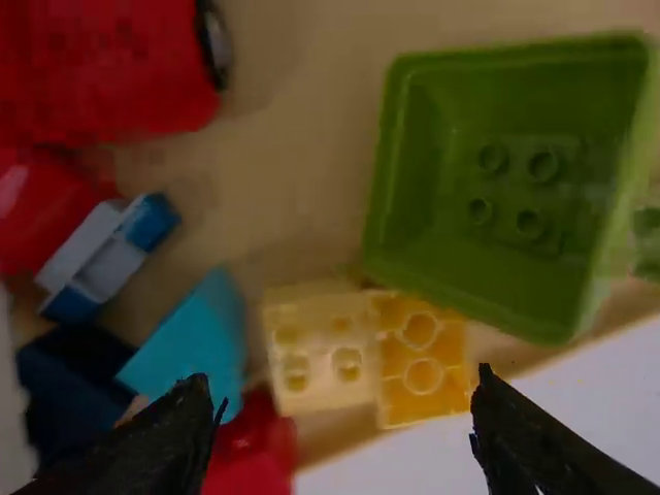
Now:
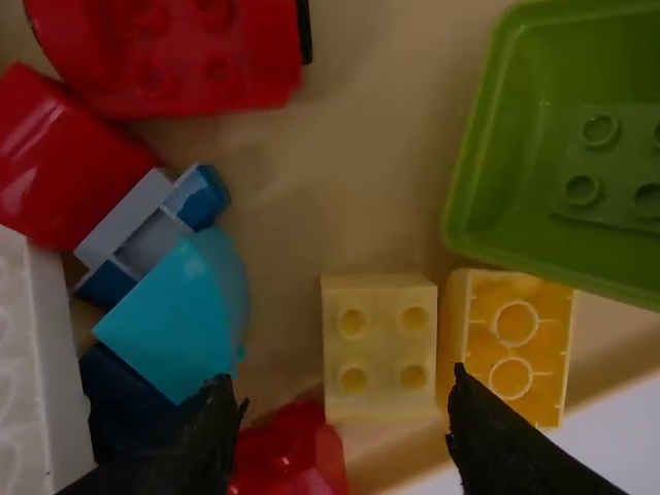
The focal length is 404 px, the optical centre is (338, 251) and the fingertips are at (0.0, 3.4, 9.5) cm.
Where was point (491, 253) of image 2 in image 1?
[398, 275]
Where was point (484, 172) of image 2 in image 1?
[394, 200]
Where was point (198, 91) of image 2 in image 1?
[123, 115]
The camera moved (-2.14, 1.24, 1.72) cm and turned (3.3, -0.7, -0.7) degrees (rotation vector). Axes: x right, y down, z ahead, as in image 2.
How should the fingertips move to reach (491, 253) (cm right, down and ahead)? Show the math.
Same point in image 1: (398, 275)
Lens distortion: small
With the camera's turn undone = (398, 275) rotated by (-3.3, 0.7, 0.7) degrees = (403, 299)
Disparity in x = 403 − 491 = -88 px
Pixels from centre = 403 − 338 = 65 px
Depth = (focal length × move right − pixels from centre × move ahead) ÷ disparity = (404 × (-2.14) − 65 × 1.72) ÷ (-88) = (-864.56 − 111.8) ÷ (-88) = -976.36 ÷ (-88) = 11.1 cm
Right of the camera = (x − centre x) × depth ÷ focal length = (491 − 338) × 11.1 ÷ 404 = 4.2 cm
Down from the camera = (y − centre y) × depth ÷ focal length = (253 − 251) × 11.1 ÷ 404 = 0.1 cm
Offset = (right, down, depth) − fingertips = (4.2, 0.1, 11.1) − (0.0, 3.4, 9.5) = (4.2, -3.3, 1.6) cm
Would the fingertips close on that exact spot? no
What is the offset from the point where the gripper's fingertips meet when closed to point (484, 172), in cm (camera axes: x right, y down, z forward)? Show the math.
Same point in image 1: (394, 200)
Lens distortion: small
With the camera's turn undone = (394, 200) rotated by (-3.3, 0.7, 0.7) degrees = (399, 224)
Disparity in x = 399 − 484 = -85 px
Pixels from centre = 399 − 338 = 61 px
Depth = (focal length × move right − pixels from centre × move ahead) ÷ disparity = (404 × (-2.14) − 61 × 1.72) ÷ (-85) = (-864.56 − 104.92) ÷ (-85) = -969.48 ÷ (-85) = 11.4 cm
Right of the camera = (x − centre x) × depth ÷ focal length = (484 − 338) × 11.4 ÷ 404 = 4.1 cm
Down from the camera = (y − centre y) × depth ÷ focal length = (172 − 251) × 11.4 ÷ 404 = -2.2 cm
Offset = (right, down, depth) − fingertips = (4.1, -2.2, 11.4) − (0.0, 3.4, 9.5) = (4.1, -5.6, 1.9) cm
Would the fingertips close on that exact spot? no
